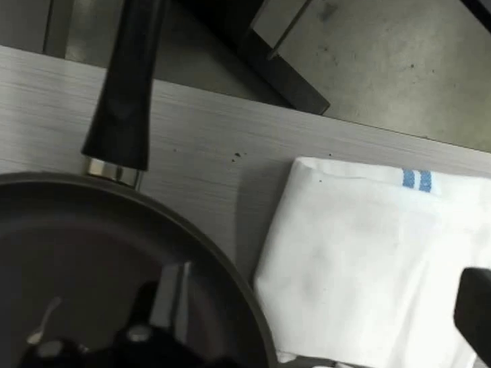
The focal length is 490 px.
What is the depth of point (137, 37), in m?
0.286
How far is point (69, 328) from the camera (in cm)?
38.0
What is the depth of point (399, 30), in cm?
123.5
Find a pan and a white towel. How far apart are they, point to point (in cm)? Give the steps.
Pan: pixel (18, 256), depth ≈ 36.8 cm
White towel: pixel (380, 230), depth ≈ 38.4 cm
Difference in the image plane ≈ 27.5 cm
Depth difference = 38.4 - 36.8 = 1.6 cm
Distance = sqrt(difference in the image plane^2 + depth difference^2) = sqrt(27.5^2 + 1.6^2) = 27.5 cm
